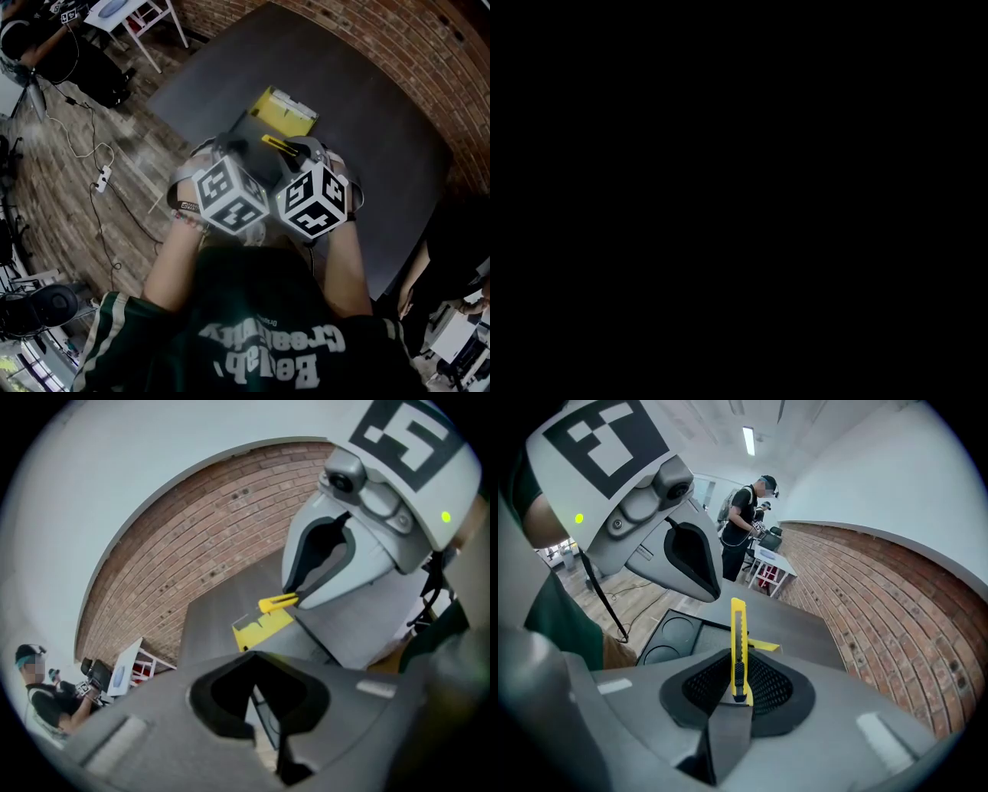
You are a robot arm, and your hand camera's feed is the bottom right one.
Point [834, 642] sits 22.5 in from the camera.
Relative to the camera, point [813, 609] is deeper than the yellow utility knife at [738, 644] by 29.9 in.
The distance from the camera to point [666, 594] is 50.0 in.
